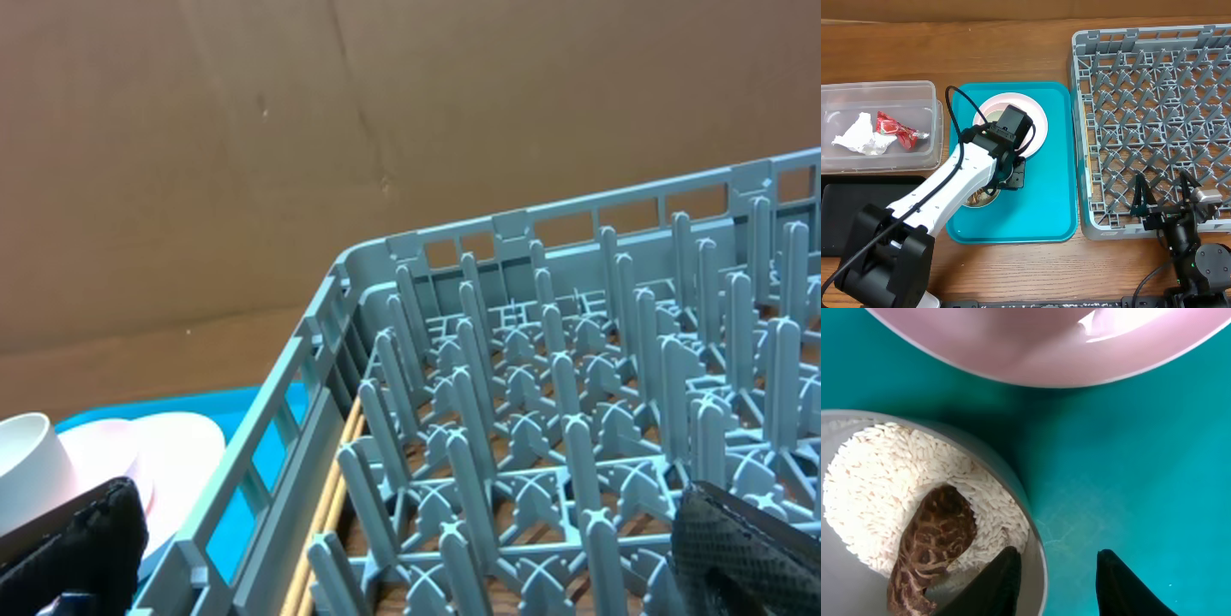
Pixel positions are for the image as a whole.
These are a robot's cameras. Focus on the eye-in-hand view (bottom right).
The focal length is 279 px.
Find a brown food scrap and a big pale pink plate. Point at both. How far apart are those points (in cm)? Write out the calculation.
Brown food scrap: at (935, 535), depth ~ 11.3 cm
Big pale pink plate: at (1041, 342), depth ~ 10.8 cm
Gap across the image ~ 8.8 cm
Depth gap = 11.3 - 10.8 = 0.5 cm
Straight-line distance = sqrt(gap across the image**2 + depth gap**2) = sqrt(8.8**2 + 0.5**2) = 8.8 cm
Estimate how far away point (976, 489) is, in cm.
12.1
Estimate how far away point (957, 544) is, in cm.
12.0
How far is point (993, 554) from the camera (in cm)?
13.4
